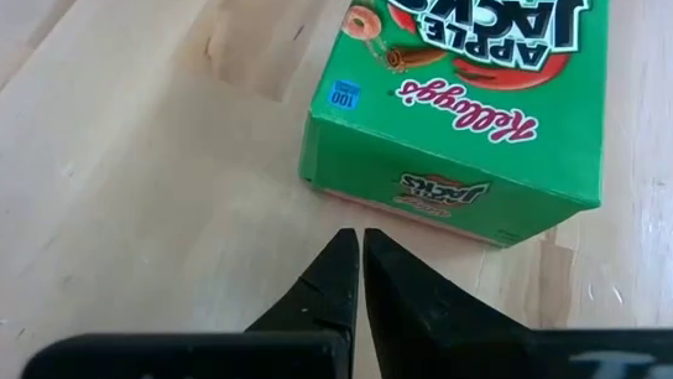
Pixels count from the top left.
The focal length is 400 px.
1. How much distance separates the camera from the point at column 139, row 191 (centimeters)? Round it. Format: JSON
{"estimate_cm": 12}
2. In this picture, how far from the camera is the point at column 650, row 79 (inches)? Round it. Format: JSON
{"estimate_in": 7}
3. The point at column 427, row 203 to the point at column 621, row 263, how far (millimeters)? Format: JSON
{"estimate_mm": 75}
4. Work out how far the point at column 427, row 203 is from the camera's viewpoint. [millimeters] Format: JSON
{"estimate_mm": 113}
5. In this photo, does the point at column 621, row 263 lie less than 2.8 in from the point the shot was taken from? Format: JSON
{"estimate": false}
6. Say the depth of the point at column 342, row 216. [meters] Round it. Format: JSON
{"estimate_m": 0.13}
